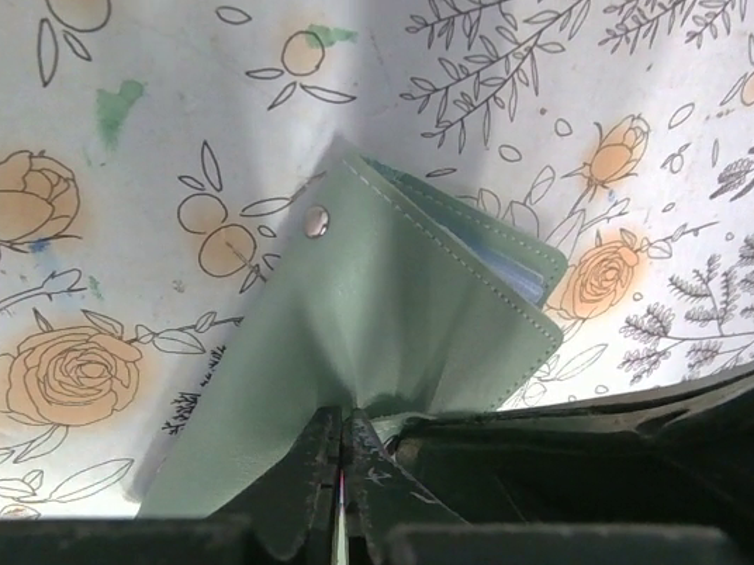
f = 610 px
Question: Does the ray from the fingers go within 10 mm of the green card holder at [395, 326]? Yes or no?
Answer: no

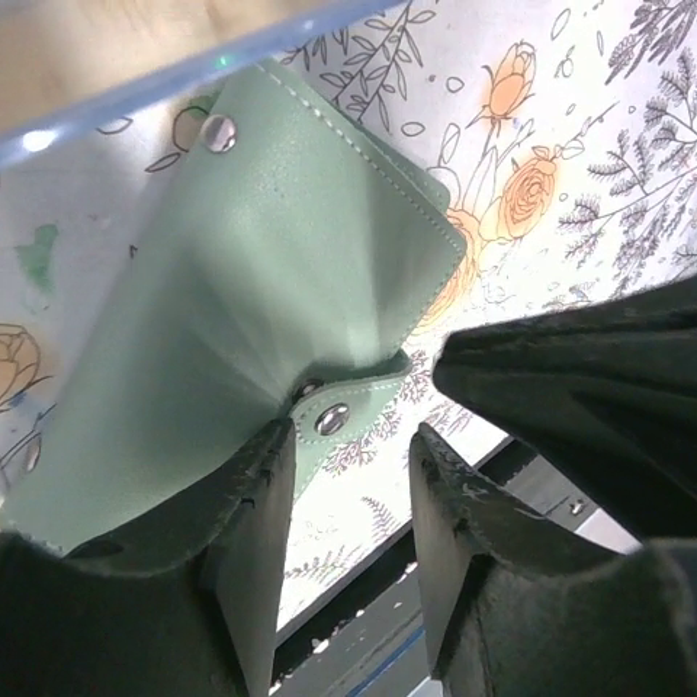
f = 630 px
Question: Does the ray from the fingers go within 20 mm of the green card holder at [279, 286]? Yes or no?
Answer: no

